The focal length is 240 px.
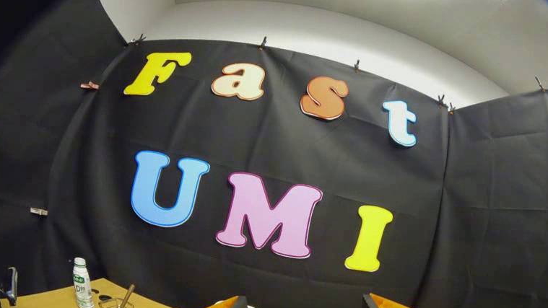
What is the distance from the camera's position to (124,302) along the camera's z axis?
1.409ft

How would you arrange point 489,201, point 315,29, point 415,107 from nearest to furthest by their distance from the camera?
point 489,201 < point 415,107 < point 315,29

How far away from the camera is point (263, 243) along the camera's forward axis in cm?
82.4

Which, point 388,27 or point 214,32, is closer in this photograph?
point 214,32

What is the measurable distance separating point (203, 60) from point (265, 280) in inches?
46.37

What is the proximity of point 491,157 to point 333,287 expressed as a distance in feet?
3.642

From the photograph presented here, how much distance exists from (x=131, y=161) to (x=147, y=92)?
1.258 ft

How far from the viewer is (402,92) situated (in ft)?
3.933

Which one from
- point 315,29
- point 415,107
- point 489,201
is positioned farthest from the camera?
point 315,29

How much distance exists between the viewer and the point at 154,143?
92.2 centimetres

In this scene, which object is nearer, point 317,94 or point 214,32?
point 317,94

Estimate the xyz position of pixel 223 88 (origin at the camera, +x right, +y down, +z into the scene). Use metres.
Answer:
(-0.240, -0.355, 1.048)

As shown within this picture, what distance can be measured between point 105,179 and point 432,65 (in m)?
2.486

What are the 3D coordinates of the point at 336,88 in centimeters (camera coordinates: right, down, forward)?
(30.3, -38.8, 112.0)

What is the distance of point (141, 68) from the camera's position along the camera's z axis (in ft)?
3.273

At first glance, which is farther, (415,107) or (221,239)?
(415,107)

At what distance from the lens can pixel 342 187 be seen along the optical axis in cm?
93.2

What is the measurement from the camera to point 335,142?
1.008 metres

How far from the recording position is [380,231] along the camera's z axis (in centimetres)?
88.3

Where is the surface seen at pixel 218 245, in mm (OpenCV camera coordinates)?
(-222, 384, 811)

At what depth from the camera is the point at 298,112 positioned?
1.040m

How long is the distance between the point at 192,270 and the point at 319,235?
1.753 feet

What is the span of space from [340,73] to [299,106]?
368 mm
